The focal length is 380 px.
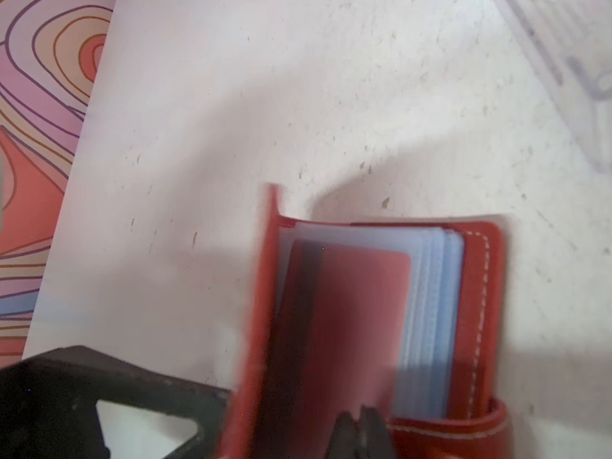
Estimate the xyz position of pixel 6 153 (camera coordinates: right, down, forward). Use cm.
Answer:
(-43.1, -10.6, 61.1)

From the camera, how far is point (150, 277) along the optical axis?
280 millimetres

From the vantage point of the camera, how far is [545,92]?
0.315 feet

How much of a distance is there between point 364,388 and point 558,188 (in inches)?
2.88

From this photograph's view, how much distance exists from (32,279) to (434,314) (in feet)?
2.223

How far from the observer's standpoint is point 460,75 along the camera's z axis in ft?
0.387

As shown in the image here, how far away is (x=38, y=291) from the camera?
62.2 cm

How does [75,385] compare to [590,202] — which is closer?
[590,202]

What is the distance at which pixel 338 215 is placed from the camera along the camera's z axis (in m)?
0.149

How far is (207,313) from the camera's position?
0.208 meters

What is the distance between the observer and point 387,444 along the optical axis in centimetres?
7.9

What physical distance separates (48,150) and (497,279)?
71.7cm

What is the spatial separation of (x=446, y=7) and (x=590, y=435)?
0.420ft

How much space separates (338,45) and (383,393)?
5.51 inches

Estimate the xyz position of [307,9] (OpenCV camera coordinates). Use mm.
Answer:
(1, -110, 200)

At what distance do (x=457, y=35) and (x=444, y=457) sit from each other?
0.389 feet

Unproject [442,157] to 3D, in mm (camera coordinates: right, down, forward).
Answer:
(44, -22, 117)

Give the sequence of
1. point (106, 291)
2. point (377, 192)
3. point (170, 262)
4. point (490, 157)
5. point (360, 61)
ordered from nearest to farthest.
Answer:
point (490, 157)
point (377, 192)
point (360, 61)
point (170, 262)
point (106, 291)

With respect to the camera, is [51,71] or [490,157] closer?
[490,157]

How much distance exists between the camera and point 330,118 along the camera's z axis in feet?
0.540

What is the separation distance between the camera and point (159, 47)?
1.311 ft

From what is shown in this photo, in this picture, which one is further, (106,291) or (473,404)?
(106,291)

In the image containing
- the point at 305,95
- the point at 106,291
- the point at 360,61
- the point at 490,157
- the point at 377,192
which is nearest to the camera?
the point at 490,157
